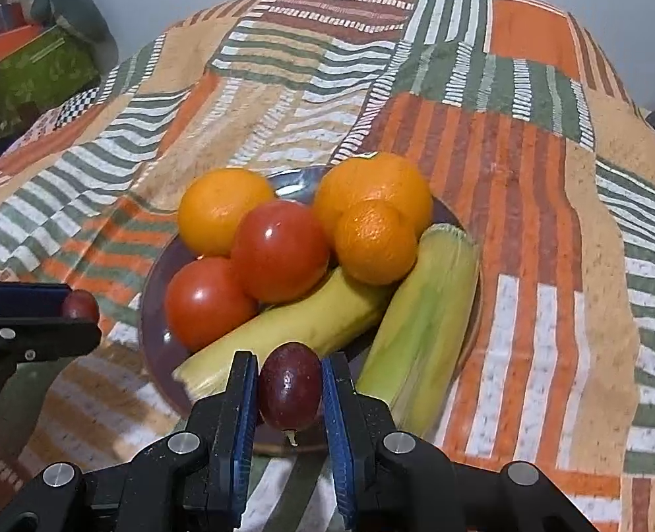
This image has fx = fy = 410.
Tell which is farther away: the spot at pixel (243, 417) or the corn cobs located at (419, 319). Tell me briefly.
The farther one is the corn cobs located at (419, 319).
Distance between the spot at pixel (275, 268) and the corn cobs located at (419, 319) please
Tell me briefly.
Just about 2.5 inches.
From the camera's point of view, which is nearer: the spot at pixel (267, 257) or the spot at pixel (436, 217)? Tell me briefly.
It looks like the spot at pixel (267, 257) is nearer.
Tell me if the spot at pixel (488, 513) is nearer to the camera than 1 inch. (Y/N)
N
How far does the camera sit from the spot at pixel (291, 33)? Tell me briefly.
I'd say 16.5 inches.
